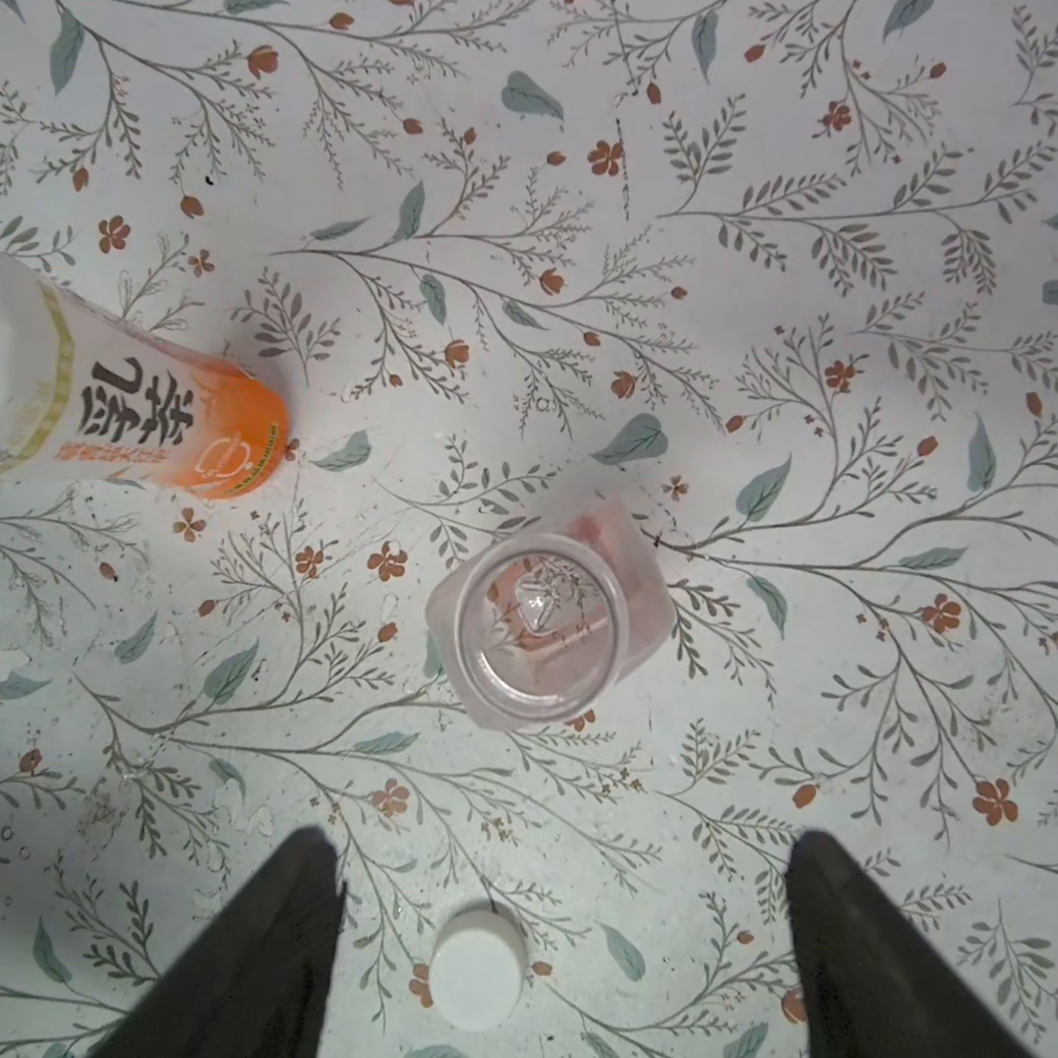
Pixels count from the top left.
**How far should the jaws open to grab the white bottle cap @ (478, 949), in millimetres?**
39 mm

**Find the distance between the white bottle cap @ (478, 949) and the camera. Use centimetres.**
29 cm

